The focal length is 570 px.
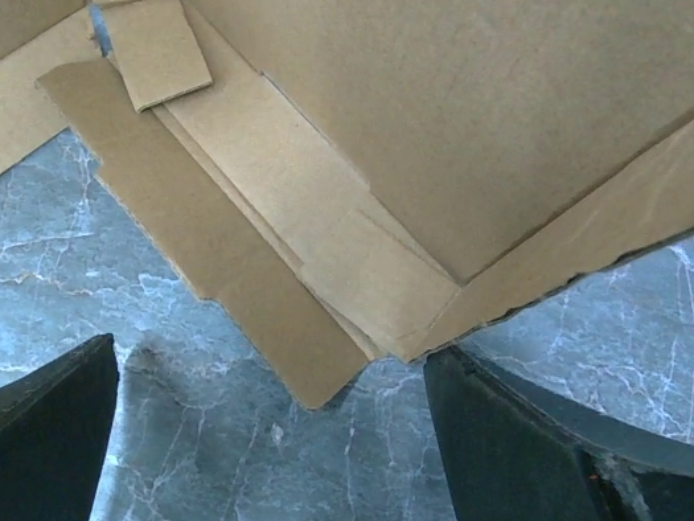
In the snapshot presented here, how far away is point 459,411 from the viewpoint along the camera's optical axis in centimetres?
12.6

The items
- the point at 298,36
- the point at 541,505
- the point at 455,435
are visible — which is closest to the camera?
the point at 541,505

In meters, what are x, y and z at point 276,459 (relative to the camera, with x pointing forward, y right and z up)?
(0.152, -0.019, -0.054)

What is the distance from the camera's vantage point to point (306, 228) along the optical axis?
6.60 inches

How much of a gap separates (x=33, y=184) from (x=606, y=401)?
0.178m

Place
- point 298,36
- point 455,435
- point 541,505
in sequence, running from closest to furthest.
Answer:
1. point 541,505
2. point 455,435
3. point 298,36

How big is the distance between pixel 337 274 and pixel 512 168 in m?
0.059

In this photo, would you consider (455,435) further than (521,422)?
Yes

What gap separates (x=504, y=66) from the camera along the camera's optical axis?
11.1 centimetres

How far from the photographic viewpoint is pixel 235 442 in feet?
0.499

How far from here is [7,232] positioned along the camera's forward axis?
16.0 centimetres

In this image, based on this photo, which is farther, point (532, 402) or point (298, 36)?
point (298, 36)

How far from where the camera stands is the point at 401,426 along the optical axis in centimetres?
15.8

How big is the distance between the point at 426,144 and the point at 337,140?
0.037 metres

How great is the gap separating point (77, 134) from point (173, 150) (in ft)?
0.097

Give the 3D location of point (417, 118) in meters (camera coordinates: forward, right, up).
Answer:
(0.138, 0.016, 0.033)

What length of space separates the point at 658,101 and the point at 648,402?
0.336 feet

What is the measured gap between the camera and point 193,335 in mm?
158

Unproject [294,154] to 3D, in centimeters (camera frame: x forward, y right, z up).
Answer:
(17.2, -1.6, 3.2)

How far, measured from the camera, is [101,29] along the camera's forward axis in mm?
178

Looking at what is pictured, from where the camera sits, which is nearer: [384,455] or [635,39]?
[635,39]

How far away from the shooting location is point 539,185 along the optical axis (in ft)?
0.399

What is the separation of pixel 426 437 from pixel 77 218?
0.119 metres
